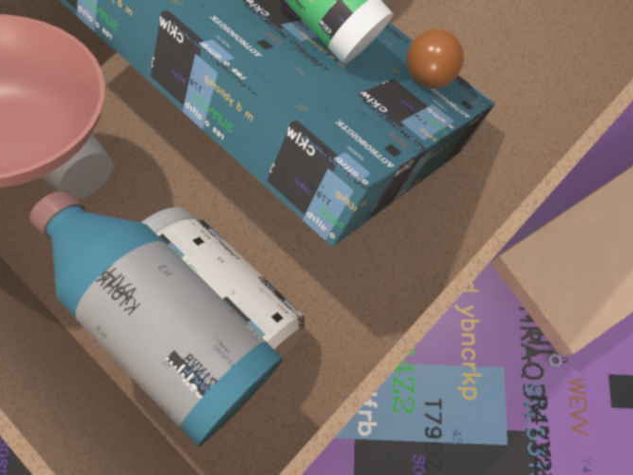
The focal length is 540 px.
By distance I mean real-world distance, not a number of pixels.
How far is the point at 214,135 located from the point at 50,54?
14.0 centimetres

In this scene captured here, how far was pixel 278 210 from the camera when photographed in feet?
1.582

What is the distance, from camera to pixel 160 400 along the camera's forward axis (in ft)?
1.020

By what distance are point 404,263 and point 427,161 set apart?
4.11 inches

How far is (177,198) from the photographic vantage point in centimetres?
49.3

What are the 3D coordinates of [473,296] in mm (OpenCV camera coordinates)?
(132, 50, 452)

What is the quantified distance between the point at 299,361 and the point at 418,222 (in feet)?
0.511

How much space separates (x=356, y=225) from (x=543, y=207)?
0.675ft

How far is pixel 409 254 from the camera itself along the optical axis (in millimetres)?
462

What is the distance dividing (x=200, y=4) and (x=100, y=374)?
0.293 meters

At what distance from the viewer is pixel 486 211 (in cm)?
46.7

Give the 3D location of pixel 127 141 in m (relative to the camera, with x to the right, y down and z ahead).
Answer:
(-0.175, -0.089, 0.511)

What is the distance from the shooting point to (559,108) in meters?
0.487

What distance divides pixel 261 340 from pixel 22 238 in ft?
0.945

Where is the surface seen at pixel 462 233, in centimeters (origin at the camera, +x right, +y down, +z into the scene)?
(12.6, -0.4, 46.4)

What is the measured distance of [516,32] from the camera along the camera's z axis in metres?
0.511

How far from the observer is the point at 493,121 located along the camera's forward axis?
0.489 metres

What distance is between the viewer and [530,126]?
48.5 cm
